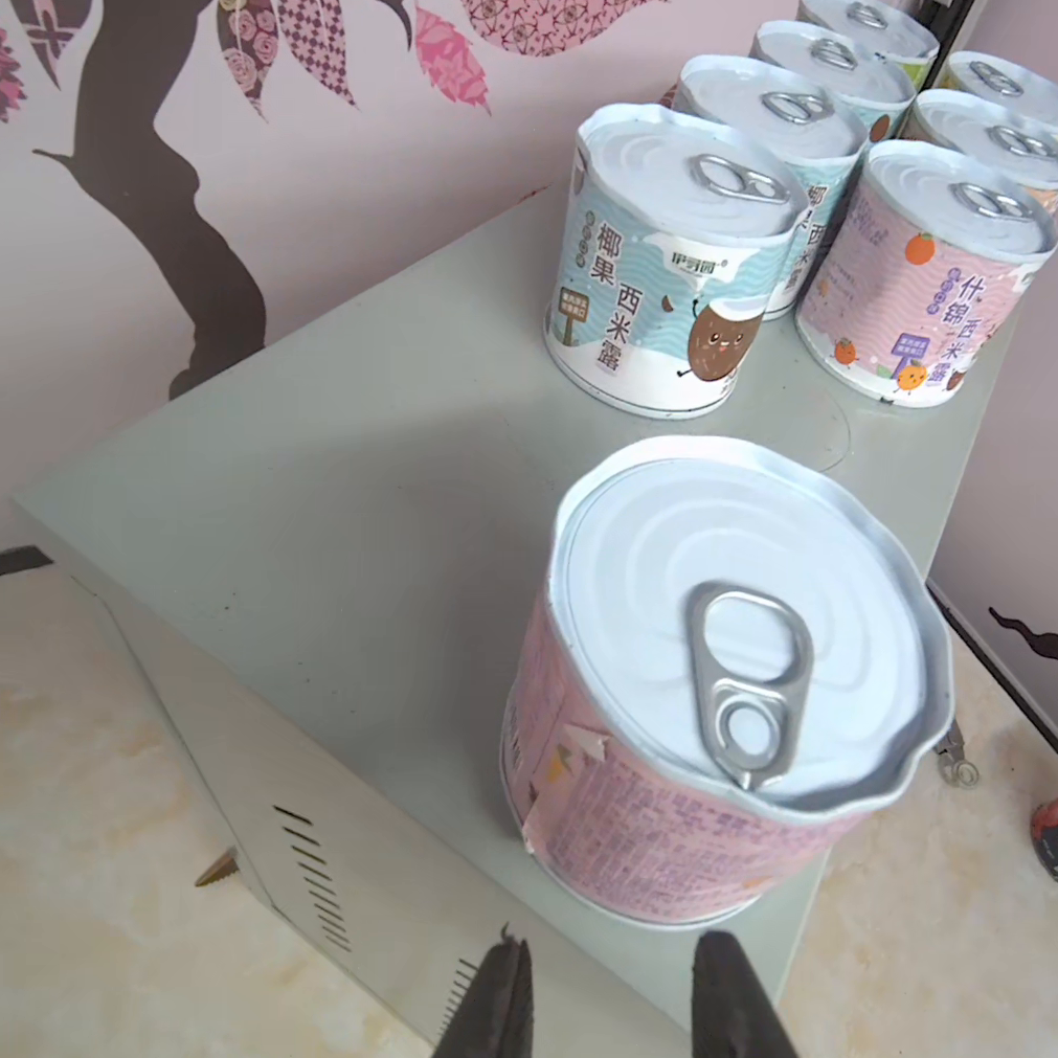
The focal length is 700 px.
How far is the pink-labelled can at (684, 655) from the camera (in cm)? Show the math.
True size ≈ 6.9 cm
Opposite edges: (567, 493), (825, 850)
Size in the image = √((825 − 567)² + (850 − 493)²) = 440 px
Distance from the camera = focal length × true size ÷ size in the image = 700 × 6.9 ÷ 440 = 11.0 cm
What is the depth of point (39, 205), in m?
0.420
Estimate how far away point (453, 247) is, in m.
0.270
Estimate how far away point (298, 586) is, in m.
0.174
